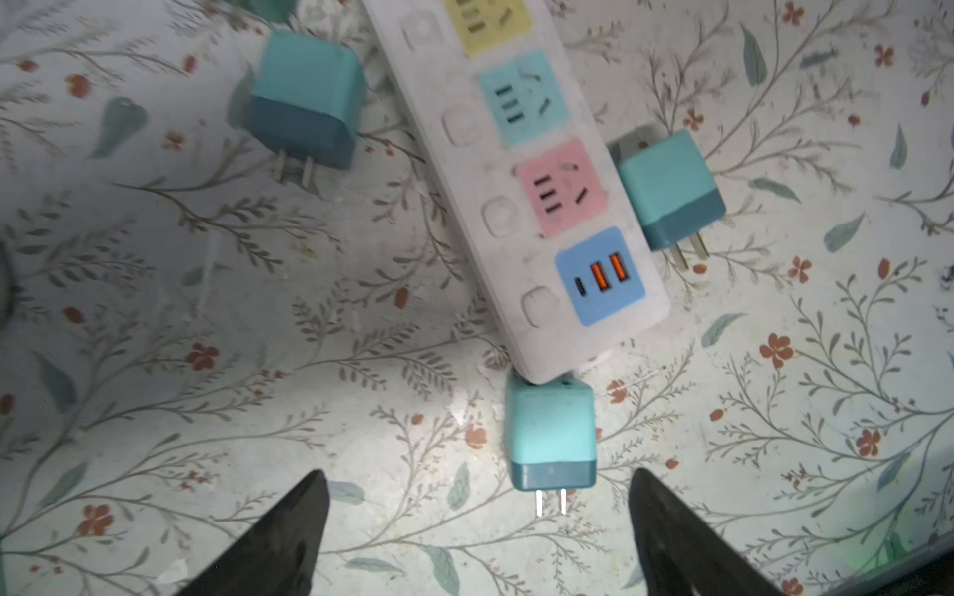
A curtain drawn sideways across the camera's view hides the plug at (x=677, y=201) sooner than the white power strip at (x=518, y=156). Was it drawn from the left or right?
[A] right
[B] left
A
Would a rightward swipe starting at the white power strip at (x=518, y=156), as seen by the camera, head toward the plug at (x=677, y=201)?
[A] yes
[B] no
A
